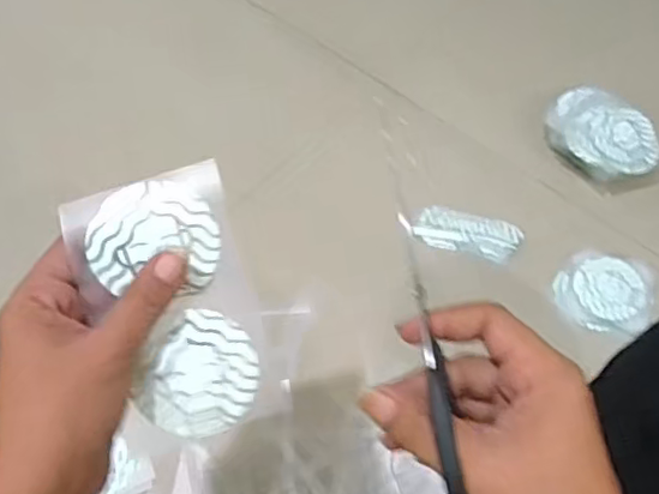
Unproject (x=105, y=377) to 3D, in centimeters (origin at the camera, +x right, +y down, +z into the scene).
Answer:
(-10.8, 6.3, 35.1)

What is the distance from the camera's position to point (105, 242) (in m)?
0.39

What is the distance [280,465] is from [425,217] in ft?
0.97

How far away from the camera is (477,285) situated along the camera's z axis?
701 millimetres

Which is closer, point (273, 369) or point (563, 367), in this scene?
point (563, 367)

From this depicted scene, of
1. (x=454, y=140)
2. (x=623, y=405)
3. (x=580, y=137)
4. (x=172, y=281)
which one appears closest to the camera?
(x=172, y=281)

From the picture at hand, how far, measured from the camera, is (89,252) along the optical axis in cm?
38.7

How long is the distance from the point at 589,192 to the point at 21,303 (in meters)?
0.62

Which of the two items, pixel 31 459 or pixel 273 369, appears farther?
pixel 273 369

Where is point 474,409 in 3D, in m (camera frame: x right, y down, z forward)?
(0.077, 0.086, 0.375)

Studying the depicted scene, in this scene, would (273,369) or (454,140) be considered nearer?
(273,369)

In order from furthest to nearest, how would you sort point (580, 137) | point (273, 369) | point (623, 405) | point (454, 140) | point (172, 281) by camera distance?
point (454, 140), point (580, 137), point (273, 369), point (623, 405), point (172, 281)

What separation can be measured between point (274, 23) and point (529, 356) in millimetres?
709

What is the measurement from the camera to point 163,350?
39.1 cm

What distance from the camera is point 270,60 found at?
2.972 ft

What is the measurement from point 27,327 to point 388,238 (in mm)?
459

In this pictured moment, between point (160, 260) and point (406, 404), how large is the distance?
5.75 inches

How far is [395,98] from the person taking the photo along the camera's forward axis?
863 mm

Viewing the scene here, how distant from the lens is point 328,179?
82.9 centimetres

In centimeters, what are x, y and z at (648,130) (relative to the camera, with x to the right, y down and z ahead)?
(34.5, -12.7, 75.4)

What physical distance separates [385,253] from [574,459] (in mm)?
448

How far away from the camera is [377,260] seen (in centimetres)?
75.2

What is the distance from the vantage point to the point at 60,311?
14.82 inches
